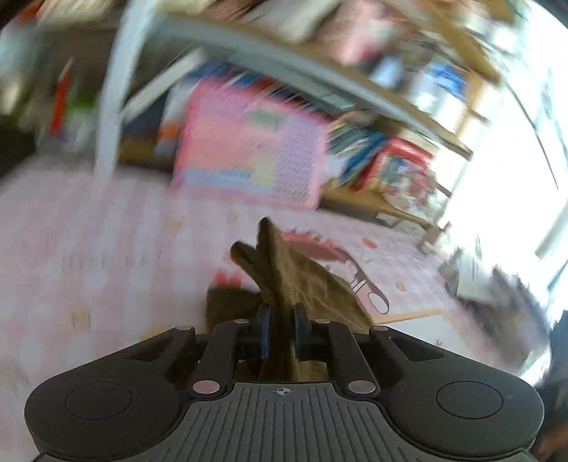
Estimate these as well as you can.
**Question:** What's the camera's distance to point [388, 259] in centimetres?
**Answer:** About 52.4 cm.

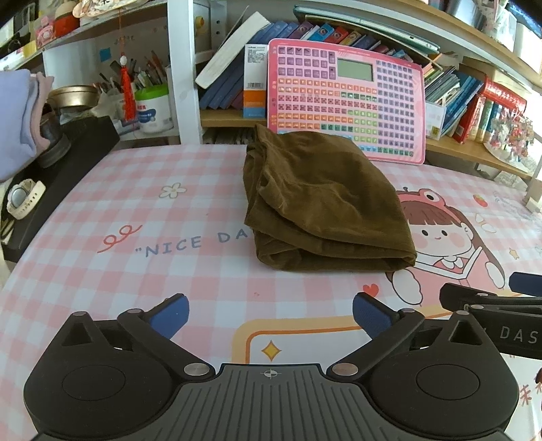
**Question:** What's the camera's distance to point [117, 339] in centimetres?
**Answer:** About 7.3 cm.

